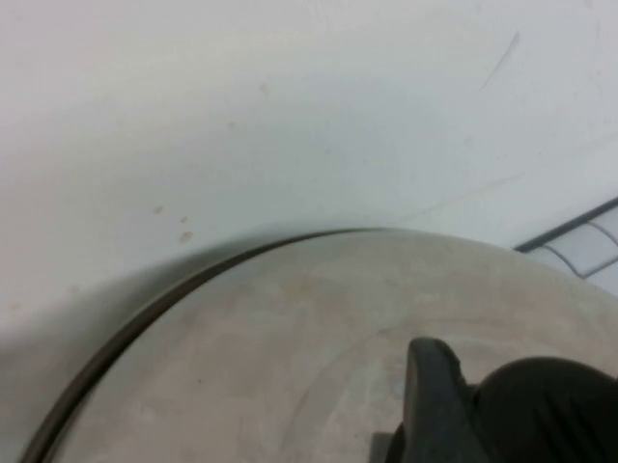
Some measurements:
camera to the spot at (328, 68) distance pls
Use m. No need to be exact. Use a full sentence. In camera coordinates, the spot at (328, 68) has a depth of 0.20 m.
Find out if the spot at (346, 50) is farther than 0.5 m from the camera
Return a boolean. False
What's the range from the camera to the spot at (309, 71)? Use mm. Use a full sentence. In camera coordinates, the spot at (309, 71) has a depth of 197 mm.
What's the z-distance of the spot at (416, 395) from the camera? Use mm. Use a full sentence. Seen from the camera, the spot at (416, 395) lies at a depth of 90 mm.
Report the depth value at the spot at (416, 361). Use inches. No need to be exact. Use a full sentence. Relative to the camera, the spot at (416, 361) sits at a depth of 4 in.
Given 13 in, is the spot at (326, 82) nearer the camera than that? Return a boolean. True
